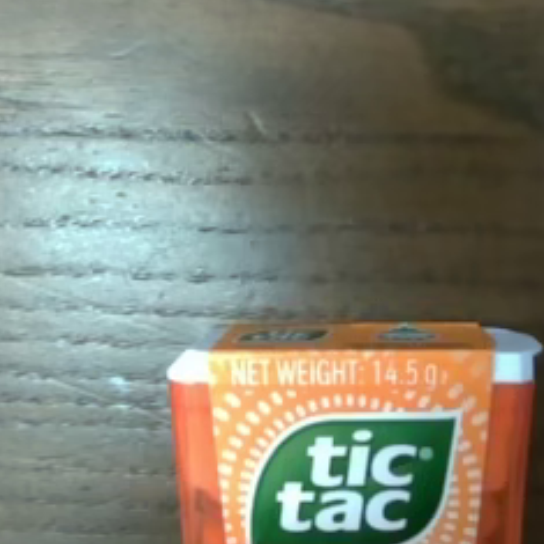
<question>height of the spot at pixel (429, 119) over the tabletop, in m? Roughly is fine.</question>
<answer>0.00 meters</answer>
